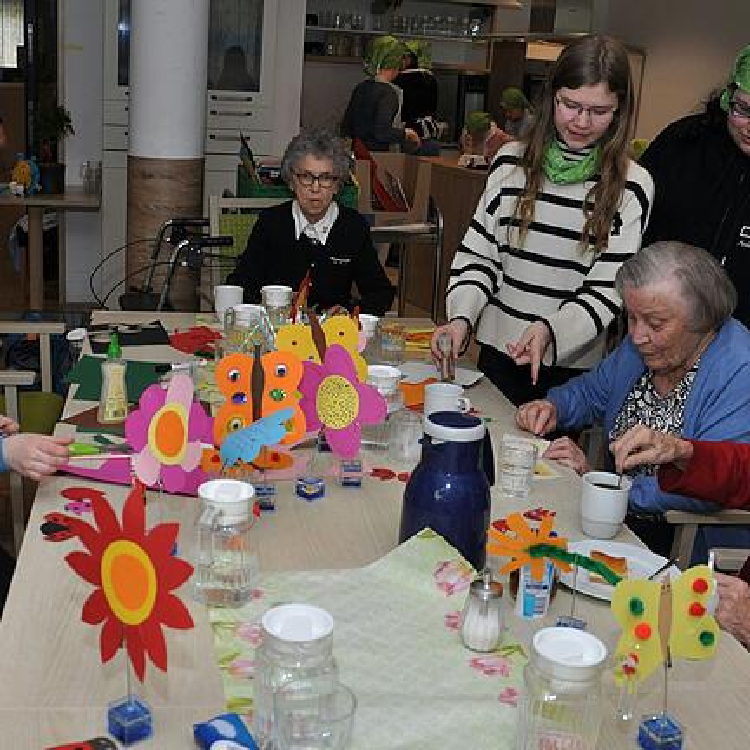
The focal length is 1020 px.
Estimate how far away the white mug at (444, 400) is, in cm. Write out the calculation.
Edge pixels: (423, 402), (470, 402)
Physical span: about 9.8 cm
Apparent span = 470 - 423 = 47 px
Depth = focal length * physical span / apparent span = 1020 * 9.8 / 47 = 212.7 cm
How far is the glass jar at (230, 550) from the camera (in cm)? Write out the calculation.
Edge pixels: (229, 478), (225, 607)
Physical span: about 19.4 cm
Apparent span = sqrt((229 - 225)^2 + (607 - 478)^2) = 129 px
Depth = focal length * physical span / apparent span = 1020 * 19.4 / 129 = 153.4 cm
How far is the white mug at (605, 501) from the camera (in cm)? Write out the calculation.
Edge pixels: (605, 471), (605, 539)
Physical span: about 11.9 cm
Apparent span = 539 - 471 = 68 px
Depth = focal length * physical span / apparent span = 1020 * 11.9 / 68 = 178.5 cm
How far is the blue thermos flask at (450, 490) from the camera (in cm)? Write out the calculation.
Edge pixels: (479, 417), (463, 558)
Physical span: about 22.2 cm
Apparent span = sqrt((479 - 463)^2 + (558 - 417)^2) = 142 px
Depth = focal length * physical span / apparent span = 1020 * 22.2 / 142 = 159.5 cm
